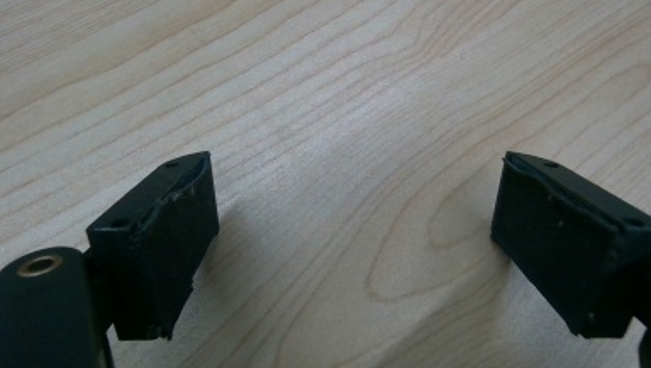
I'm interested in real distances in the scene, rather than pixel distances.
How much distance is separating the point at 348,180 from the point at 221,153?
3.8 cm

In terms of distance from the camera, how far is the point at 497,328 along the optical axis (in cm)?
8.8

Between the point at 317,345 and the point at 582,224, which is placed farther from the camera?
the point at 317,345

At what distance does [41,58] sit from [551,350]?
17.4cm

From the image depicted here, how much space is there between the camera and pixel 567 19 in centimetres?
13.3

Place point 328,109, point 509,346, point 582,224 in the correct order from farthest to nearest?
point 328,109
point 509,346
point 582,224

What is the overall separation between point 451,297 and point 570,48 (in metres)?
0.10

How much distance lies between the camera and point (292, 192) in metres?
0.10

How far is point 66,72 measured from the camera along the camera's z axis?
0.12 m

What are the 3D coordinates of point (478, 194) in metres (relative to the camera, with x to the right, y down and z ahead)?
(0.043, 0.003, 0.103)

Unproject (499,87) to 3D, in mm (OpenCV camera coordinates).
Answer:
(57, -32, 119)

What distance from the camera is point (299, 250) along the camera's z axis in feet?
0.32

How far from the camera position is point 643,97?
118 millimetres

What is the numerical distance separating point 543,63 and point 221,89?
0.356 ft

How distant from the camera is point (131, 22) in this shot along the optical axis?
0.13 meters

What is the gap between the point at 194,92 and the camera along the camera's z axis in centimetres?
11.7

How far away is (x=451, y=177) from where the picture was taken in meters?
0.10

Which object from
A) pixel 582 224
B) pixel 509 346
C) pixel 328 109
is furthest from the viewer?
pixel 328 109

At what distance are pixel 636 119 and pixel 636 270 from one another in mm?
80

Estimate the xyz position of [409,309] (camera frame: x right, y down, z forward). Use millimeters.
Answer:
(21, 31, 90)

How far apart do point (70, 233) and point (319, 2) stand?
111mm

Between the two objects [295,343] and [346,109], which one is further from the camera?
[346,109]
